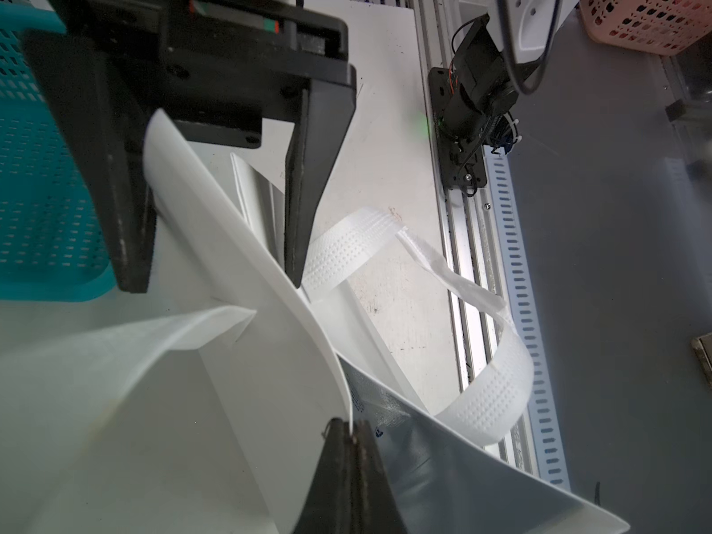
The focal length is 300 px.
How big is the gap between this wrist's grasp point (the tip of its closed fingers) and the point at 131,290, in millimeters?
93

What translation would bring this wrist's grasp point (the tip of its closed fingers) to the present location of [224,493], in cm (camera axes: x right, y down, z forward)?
(-13.8, 17.3, 22.0)

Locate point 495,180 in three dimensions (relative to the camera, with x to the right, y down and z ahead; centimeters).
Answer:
(22.1, -12.8, 47.6)

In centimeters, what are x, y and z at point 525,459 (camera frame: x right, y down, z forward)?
(21.5, 22.8, 38.5)

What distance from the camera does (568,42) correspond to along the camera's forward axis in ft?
1.904

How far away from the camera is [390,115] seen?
18.35 inches

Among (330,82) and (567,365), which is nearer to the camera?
(330,82)

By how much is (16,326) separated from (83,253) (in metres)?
0.091

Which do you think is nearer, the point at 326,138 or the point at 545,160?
the point at 326,138

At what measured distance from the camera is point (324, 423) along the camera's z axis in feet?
0.345

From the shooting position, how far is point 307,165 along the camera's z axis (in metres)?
0.121

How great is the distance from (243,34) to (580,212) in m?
0.562

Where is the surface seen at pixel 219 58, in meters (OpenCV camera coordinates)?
(-0.047, -0.068, 0.102)

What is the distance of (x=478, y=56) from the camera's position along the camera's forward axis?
35.7 centimetres

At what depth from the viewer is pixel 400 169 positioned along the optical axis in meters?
0.447

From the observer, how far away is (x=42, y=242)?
0.332m

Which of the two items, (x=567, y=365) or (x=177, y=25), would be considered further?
(x=567, y=365)

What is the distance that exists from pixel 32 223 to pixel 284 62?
1.342 feet

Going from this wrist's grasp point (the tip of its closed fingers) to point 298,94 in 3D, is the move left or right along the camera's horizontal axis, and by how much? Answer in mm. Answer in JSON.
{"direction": "left", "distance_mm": 22}

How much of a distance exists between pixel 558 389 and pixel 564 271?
6.45 inches

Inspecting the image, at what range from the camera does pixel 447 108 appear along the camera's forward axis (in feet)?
1.473

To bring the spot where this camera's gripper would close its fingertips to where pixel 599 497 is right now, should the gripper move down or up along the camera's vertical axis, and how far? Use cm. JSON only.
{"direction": "down", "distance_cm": 22.7}

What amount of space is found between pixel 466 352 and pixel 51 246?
0.515 m

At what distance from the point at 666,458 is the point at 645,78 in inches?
25.30

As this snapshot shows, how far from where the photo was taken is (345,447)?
8.0 centimetres

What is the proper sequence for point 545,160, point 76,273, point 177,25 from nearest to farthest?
point 177,25 → point 76,273 → point 545,160

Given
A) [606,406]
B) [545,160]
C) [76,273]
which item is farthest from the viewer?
[545,160]
